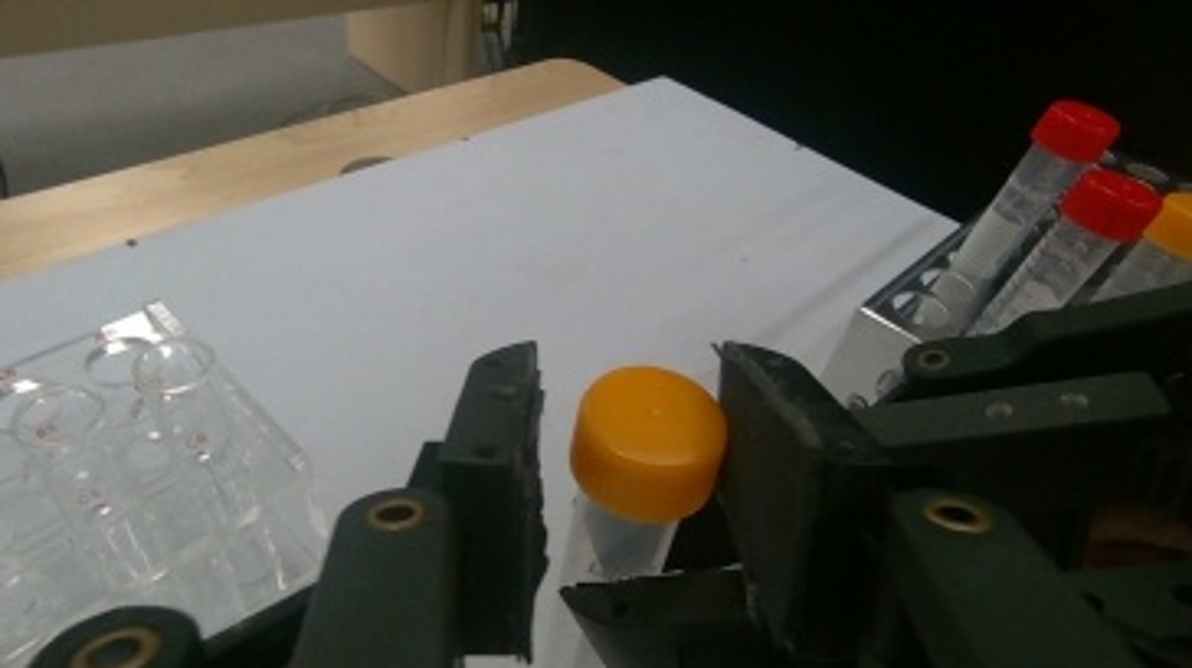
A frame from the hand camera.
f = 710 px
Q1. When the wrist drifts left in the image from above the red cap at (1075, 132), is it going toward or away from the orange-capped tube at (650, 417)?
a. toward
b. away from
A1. a

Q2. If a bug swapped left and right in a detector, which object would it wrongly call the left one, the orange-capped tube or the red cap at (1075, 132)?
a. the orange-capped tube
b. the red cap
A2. b

